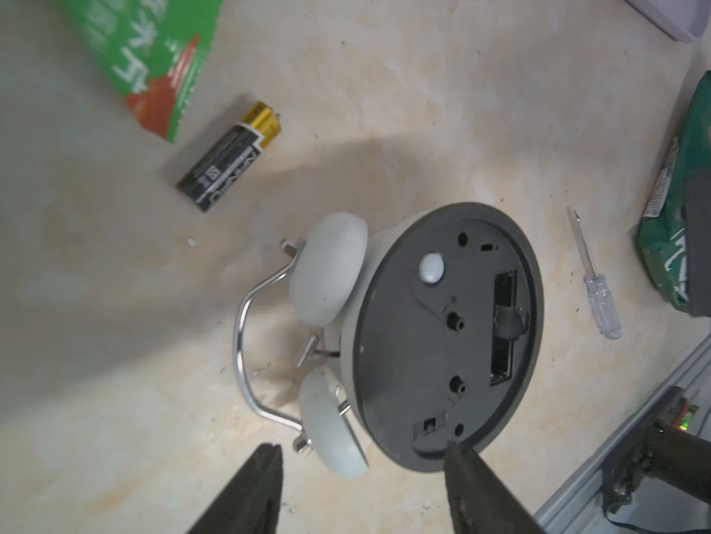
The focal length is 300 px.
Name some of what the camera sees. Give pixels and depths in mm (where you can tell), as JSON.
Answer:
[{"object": "clear-handled screwdriver", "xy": [595, 278]}, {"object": "green snack packet", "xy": [158, 61], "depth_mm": 86}, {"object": "dark green bag", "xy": [676, 200], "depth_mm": 301}, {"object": "alarm", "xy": [440, 333], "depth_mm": 130}, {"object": "battery", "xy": [229, 157], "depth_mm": 122}]

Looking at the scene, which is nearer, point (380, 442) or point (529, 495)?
point (380, 442)

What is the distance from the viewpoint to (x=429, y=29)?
0.173m

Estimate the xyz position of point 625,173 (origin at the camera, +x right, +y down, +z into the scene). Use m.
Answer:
(0.260, -0.084, 0.292)

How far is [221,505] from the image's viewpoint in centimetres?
6.3

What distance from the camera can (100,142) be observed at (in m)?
0.110

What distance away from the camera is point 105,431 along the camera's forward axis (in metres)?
0.116

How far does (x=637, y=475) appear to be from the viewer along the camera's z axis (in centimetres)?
33.1

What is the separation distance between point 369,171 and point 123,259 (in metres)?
0.118

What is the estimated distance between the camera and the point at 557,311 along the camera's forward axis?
0.846 feet

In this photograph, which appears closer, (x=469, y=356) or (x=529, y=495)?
(x=469, y=356)

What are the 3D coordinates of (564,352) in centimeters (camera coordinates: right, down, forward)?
(19.0, 7.3, 26.9)

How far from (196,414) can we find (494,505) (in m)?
0.124

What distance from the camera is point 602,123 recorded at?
0.266m

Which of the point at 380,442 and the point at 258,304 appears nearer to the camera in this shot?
the point at 380,442

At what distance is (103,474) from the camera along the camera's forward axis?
0.116m

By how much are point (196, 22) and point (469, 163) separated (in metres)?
0.160

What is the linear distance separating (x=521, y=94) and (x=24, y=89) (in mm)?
257
